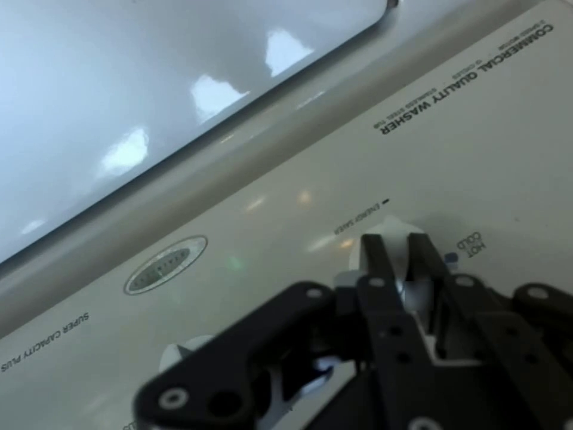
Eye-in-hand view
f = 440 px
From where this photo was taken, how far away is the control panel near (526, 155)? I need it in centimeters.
19.0 cm
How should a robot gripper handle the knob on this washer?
Grip it gently around its sides and turn it slowly, without forcing it or scratching the panel.
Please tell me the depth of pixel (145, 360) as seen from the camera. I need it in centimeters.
20.8 cm
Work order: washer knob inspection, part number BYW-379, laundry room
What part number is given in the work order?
BYW-379
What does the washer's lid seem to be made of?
Glossy white-painted metal
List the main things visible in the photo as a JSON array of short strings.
["washer control panel", "washer lid", "white knobs", "oval logo badge", "printed labels", "black robot gripper"]
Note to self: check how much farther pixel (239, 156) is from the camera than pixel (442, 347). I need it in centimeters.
12.5 cm
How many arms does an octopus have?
An octopus has eight arms.
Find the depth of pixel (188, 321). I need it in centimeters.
20.9 cm
